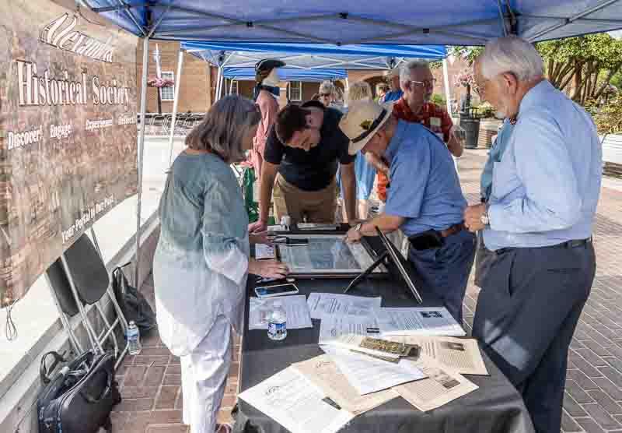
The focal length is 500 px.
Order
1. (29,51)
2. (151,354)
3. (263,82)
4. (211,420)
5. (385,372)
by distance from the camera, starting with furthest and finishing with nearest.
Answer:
1. (263,82)
2. (151,354)
3. (211,420)
4. (29,51)
5. (385,372)

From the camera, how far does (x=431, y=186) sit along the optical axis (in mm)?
2217

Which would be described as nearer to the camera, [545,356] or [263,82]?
[545,356]

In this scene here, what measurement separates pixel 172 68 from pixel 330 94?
24579mm

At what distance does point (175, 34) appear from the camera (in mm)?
3564

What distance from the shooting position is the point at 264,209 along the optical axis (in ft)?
10.6

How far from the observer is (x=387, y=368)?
1.42 metres

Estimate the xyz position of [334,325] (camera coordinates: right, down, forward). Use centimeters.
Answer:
(8, 37, 170)

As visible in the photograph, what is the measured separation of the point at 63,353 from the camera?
2682 millimetres

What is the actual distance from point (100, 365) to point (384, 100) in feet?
12.8

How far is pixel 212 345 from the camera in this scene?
205 centimetres

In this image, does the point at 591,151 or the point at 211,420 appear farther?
the point at 211,420

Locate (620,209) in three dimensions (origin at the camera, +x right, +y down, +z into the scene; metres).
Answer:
(4.89, -0.12, 7.84)

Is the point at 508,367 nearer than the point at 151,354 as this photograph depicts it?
Yes

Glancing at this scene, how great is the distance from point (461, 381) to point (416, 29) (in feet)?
9.28

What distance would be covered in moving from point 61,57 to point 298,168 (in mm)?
1920

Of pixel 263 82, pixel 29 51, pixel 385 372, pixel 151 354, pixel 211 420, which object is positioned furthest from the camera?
pixel 263 82

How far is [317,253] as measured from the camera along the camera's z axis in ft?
7.98

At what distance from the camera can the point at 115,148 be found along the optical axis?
2988 mm

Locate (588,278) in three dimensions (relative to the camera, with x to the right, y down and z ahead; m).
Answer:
(0.98, 0.22, 1.76)

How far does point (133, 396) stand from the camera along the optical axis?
2842 millimetres

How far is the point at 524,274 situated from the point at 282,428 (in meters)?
1.03

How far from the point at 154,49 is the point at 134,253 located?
26.7 meters
